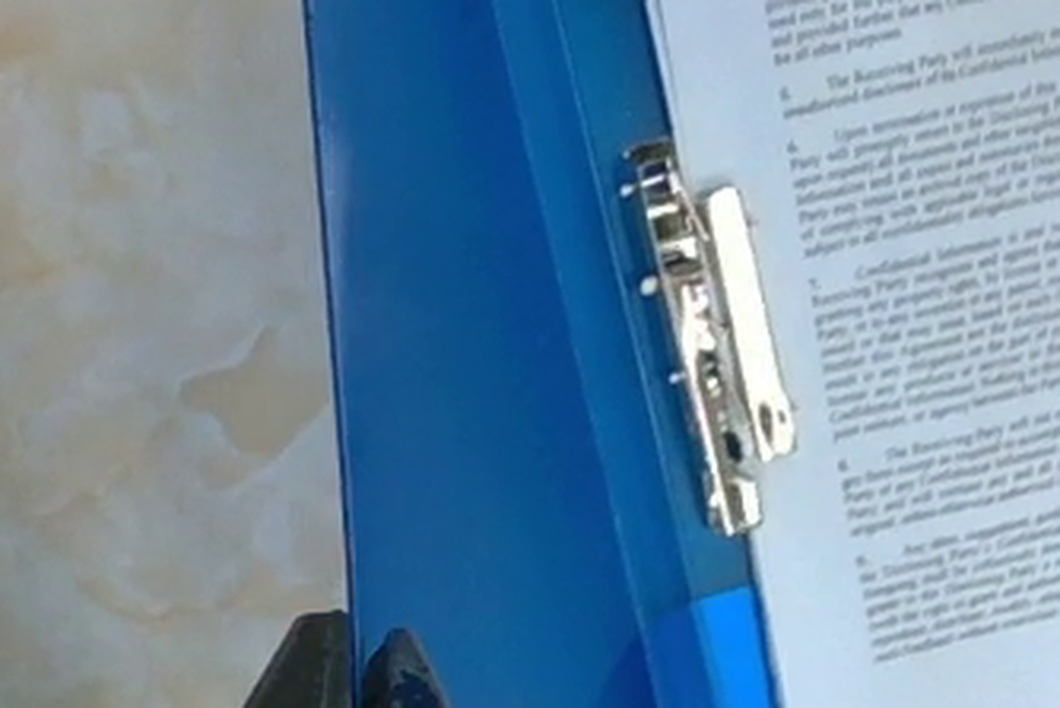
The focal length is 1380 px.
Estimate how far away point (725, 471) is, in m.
0.357
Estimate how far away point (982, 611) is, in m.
0.365
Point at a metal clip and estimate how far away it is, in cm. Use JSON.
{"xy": [699, 233], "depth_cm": 34.9}
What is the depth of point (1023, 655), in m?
0.366
